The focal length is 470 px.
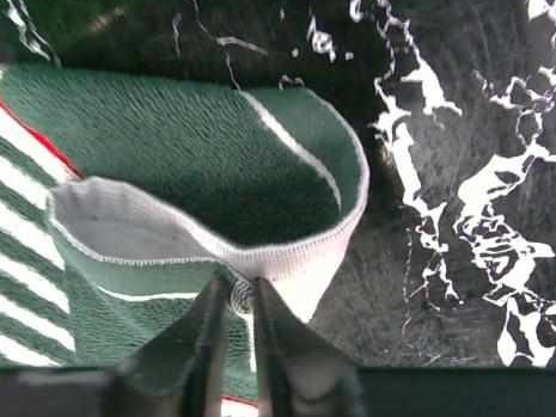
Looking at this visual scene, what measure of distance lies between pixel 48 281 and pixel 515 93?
18.9 centimetres

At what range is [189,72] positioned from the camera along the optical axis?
0.540 ft

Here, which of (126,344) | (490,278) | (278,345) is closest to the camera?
(278,345)

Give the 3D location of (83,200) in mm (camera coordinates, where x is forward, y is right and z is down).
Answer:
(169, -72, -3)

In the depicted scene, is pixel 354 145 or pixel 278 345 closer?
pixel 278 345

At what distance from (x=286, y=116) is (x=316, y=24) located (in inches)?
1.24

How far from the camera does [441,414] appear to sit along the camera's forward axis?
0.032m

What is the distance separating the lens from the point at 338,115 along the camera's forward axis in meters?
0.153

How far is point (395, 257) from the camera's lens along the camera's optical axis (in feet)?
0.583

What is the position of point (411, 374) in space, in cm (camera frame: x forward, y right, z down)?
(3.4, 1.0, 1.2)

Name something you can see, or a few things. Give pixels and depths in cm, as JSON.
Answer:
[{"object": "folded hem", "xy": [251, 271], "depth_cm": 14.6}]

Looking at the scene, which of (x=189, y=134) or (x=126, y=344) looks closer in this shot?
(x=189, y=134)

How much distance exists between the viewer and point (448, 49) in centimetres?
15.3

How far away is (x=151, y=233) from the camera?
16.6 cm

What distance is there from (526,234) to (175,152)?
0.126 metres

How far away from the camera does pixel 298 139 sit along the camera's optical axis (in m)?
0.155

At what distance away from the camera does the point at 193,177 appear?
0.162 m

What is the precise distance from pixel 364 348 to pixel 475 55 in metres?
0.116
